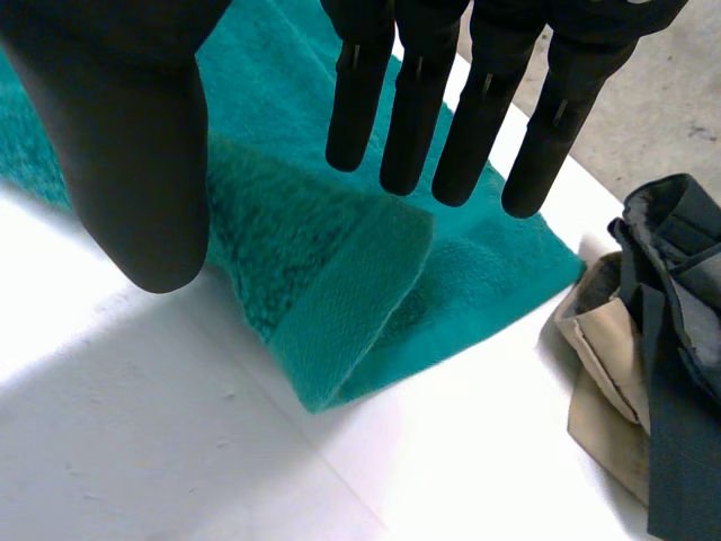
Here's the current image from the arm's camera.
Prompt: ok so point x=516, y=432 and point x=205, y=347, which one is further away from the camera in this shot
Answer in JSON.
Response: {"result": "point x=516, y=432"}

Prompt: What's the distance from my viewpoint to point x=67, y=299? Give it in cm. Answer in JSON.
Response: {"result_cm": 13.7}

Prompt: How far do you reckon point x=713, y=127 is from point x=516, y=432? Give it in cm. Answer in JSON.
Response: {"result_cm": 48.0}

Prompt: camera to point x=602, y=242 distance pls
Give it in cm. Answer in JSON.
Response: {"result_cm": 41.5}

Prompt: Looking from the camera, how much further away is point x=713, y=127 than point x=524, y=387? Give it in cm. Answer in JSON.
Response: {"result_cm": 25.7}

Prompt: Estimate depth: point x=649, y=223. Give it in cm. Answer in JSON.
Response: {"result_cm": 28.3}

